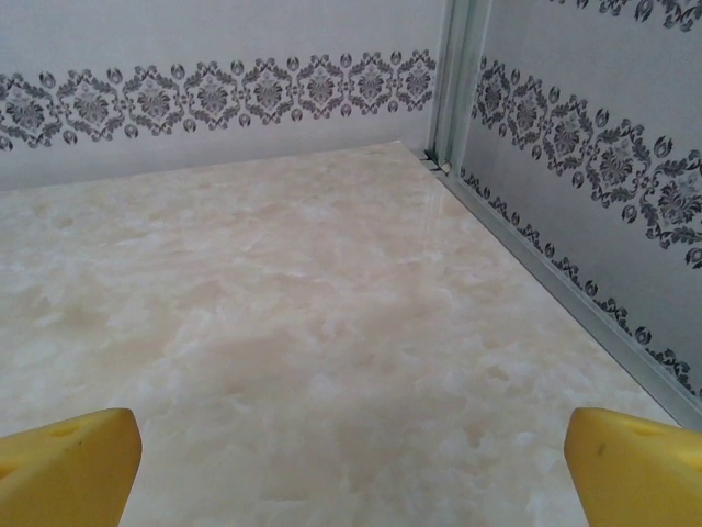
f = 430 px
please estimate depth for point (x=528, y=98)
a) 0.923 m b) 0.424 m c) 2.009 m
b) 0.424 m

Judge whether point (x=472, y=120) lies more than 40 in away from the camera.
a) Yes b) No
b) No

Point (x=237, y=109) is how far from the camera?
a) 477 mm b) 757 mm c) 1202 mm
a) 477 mm

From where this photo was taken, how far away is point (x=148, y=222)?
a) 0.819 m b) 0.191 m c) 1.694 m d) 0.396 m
d) 0.396 m

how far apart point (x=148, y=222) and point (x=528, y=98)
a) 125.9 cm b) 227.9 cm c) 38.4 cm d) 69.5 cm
c) 38.4 cm

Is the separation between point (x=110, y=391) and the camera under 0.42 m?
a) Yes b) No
a) Yes

